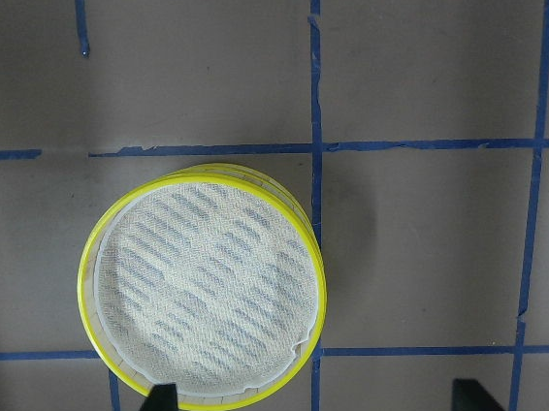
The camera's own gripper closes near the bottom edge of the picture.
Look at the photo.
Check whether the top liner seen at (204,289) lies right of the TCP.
no

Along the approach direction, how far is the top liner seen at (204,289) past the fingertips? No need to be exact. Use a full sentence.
Along the gripper's pointing direction, the top liner seen at (204,289) lies ahead of the fingertips by 0.26 m.

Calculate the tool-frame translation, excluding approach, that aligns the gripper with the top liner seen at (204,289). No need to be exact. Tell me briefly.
You'd move 0.08 m left and 0.03 m down.

